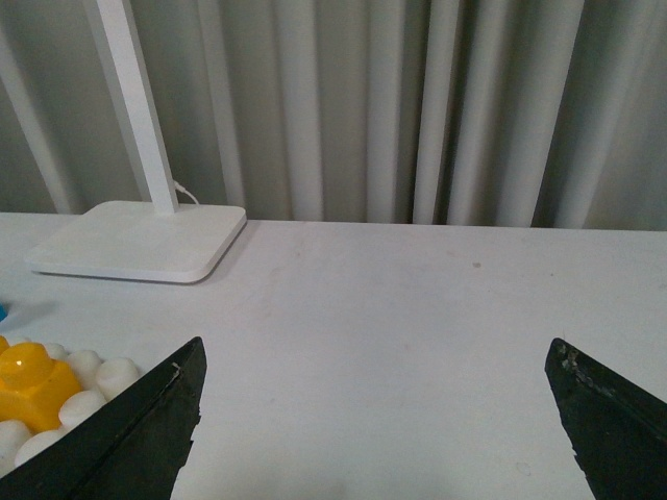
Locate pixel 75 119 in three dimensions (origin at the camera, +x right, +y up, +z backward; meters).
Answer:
(-0.366, 0.193, -0.583)

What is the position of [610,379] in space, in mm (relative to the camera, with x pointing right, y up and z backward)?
(55, -25, -81)

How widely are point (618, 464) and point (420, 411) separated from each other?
0.224 metres

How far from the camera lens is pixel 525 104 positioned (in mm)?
471

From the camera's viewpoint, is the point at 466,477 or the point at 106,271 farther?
the point at 106,271

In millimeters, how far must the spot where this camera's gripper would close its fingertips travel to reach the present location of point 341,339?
263

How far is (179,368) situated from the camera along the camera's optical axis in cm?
8.6

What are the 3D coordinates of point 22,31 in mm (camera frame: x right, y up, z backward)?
(-395, 284, -523)

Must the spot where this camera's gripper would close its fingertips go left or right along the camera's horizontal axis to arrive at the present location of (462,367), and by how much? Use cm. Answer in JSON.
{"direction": "right", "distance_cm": 9.3}

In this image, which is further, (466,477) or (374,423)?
(374,423)

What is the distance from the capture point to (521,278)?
1.412 ft

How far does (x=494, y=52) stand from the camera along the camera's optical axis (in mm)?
445

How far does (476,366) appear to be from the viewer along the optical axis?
1.070ft

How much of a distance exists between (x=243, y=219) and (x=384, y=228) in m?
0.183

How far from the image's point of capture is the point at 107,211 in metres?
0.564

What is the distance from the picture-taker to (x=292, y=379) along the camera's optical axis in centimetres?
32.1

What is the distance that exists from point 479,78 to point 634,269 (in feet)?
0.871

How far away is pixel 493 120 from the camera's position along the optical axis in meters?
0.491

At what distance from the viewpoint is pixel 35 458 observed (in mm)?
64

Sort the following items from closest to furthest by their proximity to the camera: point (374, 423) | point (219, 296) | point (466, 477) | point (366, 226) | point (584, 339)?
point (466, 477), point (374, 423), point (584, 339), point (219, 296), point (366, 226)

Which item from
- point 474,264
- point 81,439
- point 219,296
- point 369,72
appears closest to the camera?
point 81,439

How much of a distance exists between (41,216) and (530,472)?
0.687m

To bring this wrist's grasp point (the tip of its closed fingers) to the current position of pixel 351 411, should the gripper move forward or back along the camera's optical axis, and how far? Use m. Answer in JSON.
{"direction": "forward", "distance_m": 0.192}

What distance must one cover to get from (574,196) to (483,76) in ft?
0.621

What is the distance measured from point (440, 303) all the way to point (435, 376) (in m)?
0.095

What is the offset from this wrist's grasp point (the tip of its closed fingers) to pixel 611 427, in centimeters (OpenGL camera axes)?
(4.5, -1.0, 2.2)
